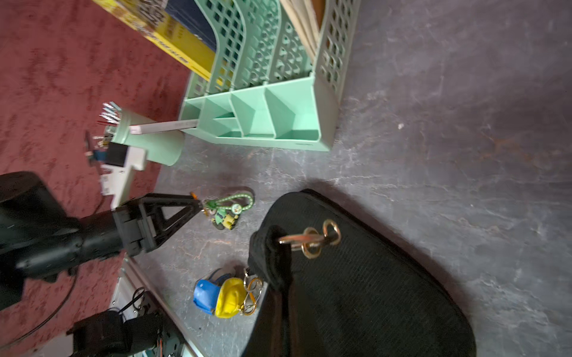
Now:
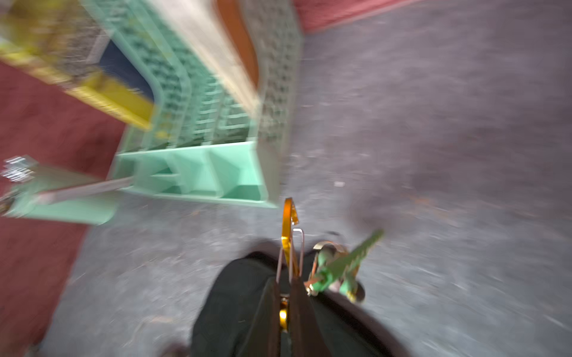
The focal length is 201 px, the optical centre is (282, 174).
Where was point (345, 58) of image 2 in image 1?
out of view
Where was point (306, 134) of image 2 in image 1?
[367, 75]
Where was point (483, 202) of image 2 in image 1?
out of view
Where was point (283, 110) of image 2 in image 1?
[343, 49]
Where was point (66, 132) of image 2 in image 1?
[139, 84]
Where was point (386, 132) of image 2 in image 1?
[466, 67]
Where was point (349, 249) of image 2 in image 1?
[404, 190]
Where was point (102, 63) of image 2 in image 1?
[171, 7]
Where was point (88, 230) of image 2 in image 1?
[161, 170]
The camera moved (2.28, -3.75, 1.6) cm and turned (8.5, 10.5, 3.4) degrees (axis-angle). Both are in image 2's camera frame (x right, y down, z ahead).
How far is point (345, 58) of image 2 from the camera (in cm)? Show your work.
Same point in image 1: out of view, so can't triangulate
Depth: about 33.5 cm
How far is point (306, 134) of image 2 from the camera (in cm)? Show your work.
Same point in image 1: (367, 75)
Lens distortion: small, but non-square pixels can throw off triangulation
Depth: about 32.4 cm
